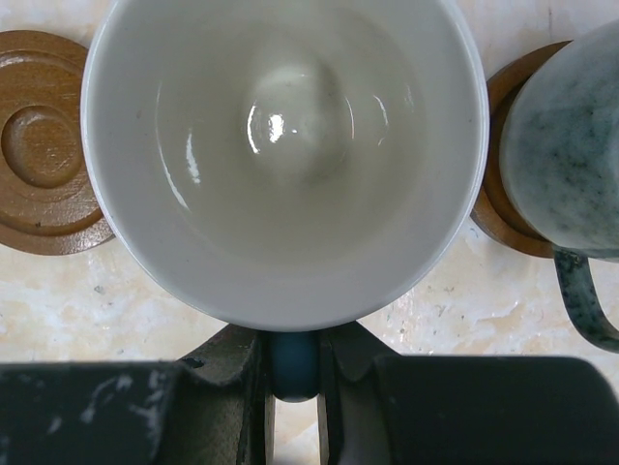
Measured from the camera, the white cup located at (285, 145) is 0.125 m away.
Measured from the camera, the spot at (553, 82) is 0.140 m away.
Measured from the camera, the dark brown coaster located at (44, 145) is 0.190 m away.
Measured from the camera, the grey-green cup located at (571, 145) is 0.127 m away.
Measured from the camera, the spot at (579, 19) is 0.191 m away.
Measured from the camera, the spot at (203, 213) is 0.106 m away.
